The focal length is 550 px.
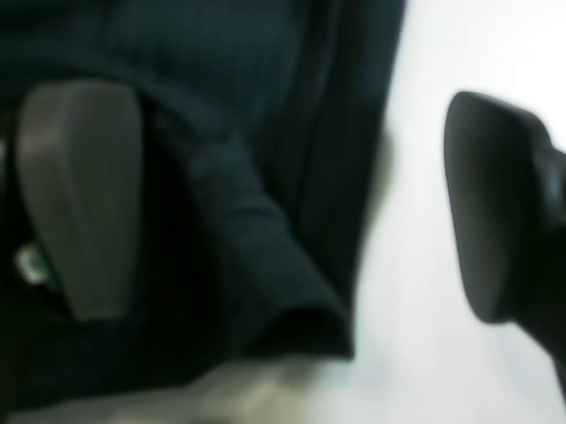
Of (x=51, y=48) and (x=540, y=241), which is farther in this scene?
(x=51, y=48)

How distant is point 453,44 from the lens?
0.403 feet

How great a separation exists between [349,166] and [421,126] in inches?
0.81

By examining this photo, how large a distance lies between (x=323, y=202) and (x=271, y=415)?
0.06 m

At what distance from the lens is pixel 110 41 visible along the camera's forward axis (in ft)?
0.36

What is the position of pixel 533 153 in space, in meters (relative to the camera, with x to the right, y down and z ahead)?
(0.032, -0.008, 0.070)

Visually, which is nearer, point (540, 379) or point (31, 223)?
point (31, 223)

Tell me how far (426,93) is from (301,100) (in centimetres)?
2.8

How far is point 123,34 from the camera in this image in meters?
0.11

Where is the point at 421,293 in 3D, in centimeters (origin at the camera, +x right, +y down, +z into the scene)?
(3.4, 1.9, 13.4)

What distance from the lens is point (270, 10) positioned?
4.41 inches

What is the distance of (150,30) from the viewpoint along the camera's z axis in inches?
4.32

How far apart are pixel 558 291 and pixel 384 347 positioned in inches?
2.70

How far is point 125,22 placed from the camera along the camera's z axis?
4.33 inches

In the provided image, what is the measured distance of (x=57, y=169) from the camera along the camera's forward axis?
73 mm

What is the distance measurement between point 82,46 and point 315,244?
6.2cm

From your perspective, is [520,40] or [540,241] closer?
[540,241]

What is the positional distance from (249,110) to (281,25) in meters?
0.02

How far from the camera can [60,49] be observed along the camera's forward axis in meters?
0.11

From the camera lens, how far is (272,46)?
0.11 metres

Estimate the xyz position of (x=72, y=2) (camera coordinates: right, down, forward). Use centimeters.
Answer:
(-4.3, -4.3, 10.9)
